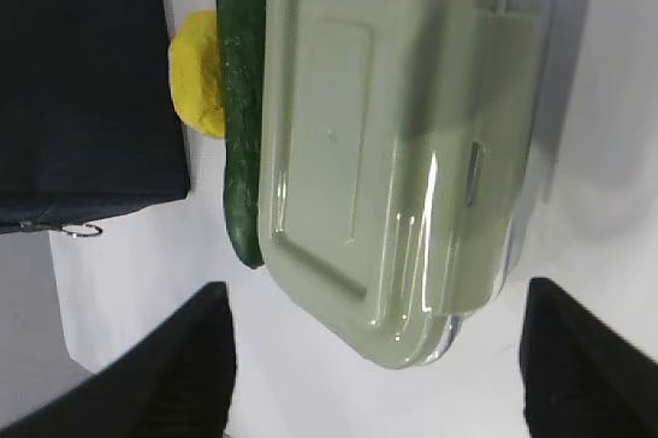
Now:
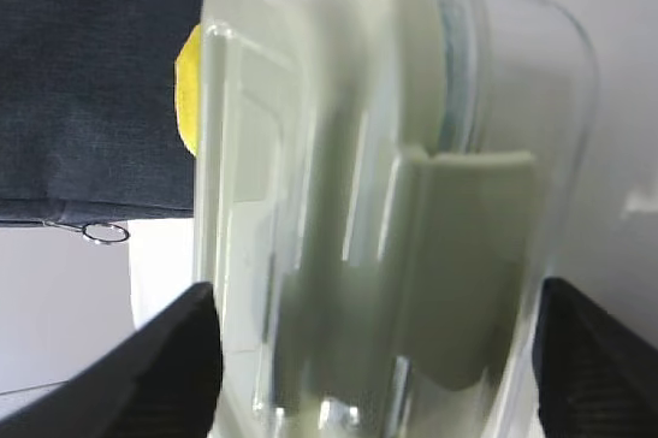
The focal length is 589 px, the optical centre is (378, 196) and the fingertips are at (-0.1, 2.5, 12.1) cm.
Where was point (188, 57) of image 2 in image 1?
[184, 42]
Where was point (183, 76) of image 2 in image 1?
[178, 59]
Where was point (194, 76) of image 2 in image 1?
[192, 56]
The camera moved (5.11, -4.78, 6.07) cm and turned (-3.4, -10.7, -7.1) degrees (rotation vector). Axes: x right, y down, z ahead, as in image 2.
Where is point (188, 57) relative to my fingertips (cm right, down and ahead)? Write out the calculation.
Match in image 1: (184, 42)
Lens distortion: small
Without the rotation = (184, 42) rotated by (3.4, 10.7, 7.1) degrees = (319, -5)
Parallax in x = 319 - 188 = 131 px
Pixels from centre = 319 - 378 = -59 px
Depth = (focal length * move right - pixels from centre * move ahead) / parallax = (589 * 5.11 - (-59) * 6.07) / 131 = (3009.79 - (-358.13)) / 131 = 3367.92 / 131 = 25.7 cm
Right of the camera = (x - centre x) * depth / focal length = (188 - 378) * 25.7 / 589 = -8.3 cm
Down from the camera = (y - centre y) * depth / focal length = (57 - 196) * 25.7 / 589 = -6.1 cm
From the fingertips = (right, down, depth) - fingertips = (-8.3, -6.1, 25.7) - (-0.1, 2.5, 12.1) = (-8.2, -8.6, 13.6) cm
Is that point where the fingertips would close? no
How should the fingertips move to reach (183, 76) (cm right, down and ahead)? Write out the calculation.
Match in image 1: (178, 59)
Lens distortion: small
Without the rotation = (178, 59) rotated by (3.4, 10.7, 7.1) degrees = (312, 12)
Parallax in x = 312 - 183 = 129 px
Pixels from centre = 312 - 378 = -66 px
Depth = (focal length * move right - pixels from centre * move ahead) / parallax = (589 * 5.11 - (-66) * 6.07) / 129 = (3009.79 - (-400.62)) / 129 = 3410.41 / 129 = 26.4 cm
Right of the camera = (x - centre x) * depth / focal length = (183 - 378) * 26.4 / 589 = -8.7 cm
Down from the camera = (y - centre y) * depth / focal length = (76 - 196) * 26.4 / 589 = -5.4 cm
From the fingertips = (right, down, depth) - fingertips = (-8.7, -5.4, 26.4) - (-0.1, 2.5, 12.1) = (-8.6, -7.9, 14.3) cm
Is that point where the fingertips would close? no
